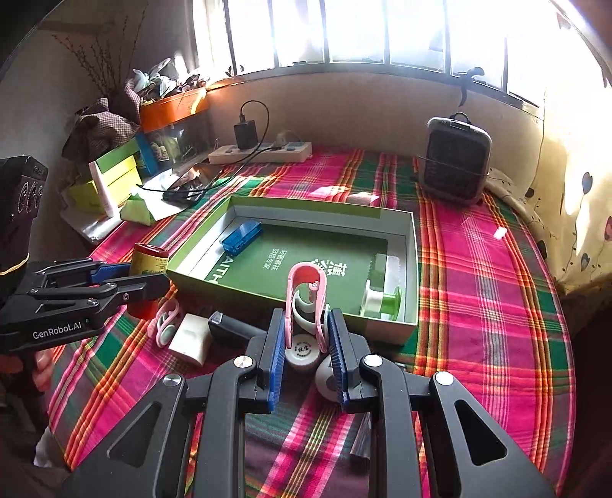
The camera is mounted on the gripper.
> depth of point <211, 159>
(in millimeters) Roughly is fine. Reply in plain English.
I'd say 526 millimeters.
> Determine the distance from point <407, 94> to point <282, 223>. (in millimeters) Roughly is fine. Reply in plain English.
Somewhere around 405 millimeters.
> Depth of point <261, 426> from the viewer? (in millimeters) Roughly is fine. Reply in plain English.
Estimated at 136 millimeters.
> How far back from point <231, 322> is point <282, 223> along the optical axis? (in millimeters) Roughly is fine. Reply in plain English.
That's about 130 millimeters.
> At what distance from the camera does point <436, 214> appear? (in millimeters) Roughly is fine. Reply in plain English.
About 303 millimeters from the camera.
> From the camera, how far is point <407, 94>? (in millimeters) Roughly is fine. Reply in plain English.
I'd estimate 384 millimeters.
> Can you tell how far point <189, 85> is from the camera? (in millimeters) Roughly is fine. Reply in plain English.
473 millimeters from the camera.
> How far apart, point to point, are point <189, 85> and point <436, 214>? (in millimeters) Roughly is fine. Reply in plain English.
It's about 688 millimeters.
